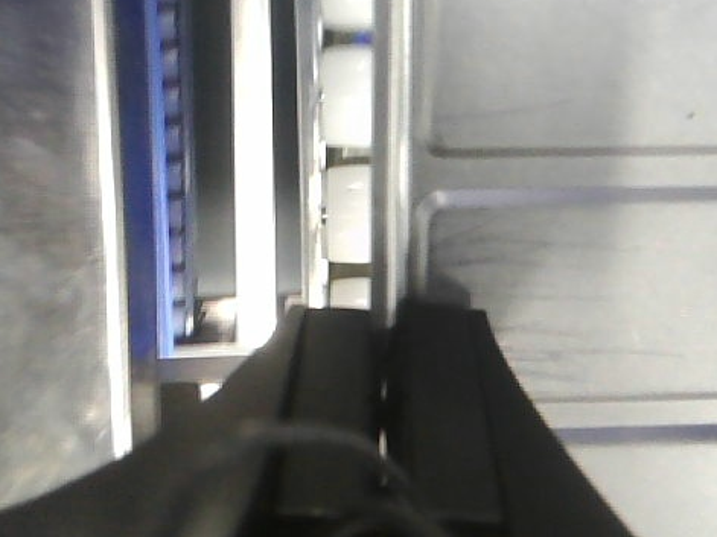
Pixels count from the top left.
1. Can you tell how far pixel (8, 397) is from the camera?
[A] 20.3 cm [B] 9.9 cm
A
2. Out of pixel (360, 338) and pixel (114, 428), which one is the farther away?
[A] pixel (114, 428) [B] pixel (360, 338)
A
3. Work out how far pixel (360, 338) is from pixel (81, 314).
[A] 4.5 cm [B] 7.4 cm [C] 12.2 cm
C
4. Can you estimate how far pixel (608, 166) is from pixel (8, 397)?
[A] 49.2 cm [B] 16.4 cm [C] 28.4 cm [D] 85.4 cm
B
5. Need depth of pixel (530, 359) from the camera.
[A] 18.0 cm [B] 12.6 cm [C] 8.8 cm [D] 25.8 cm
B
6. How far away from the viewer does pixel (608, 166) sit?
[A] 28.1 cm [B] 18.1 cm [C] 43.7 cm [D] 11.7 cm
D
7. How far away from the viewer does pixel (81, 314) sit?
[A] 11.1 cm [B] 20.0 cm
B
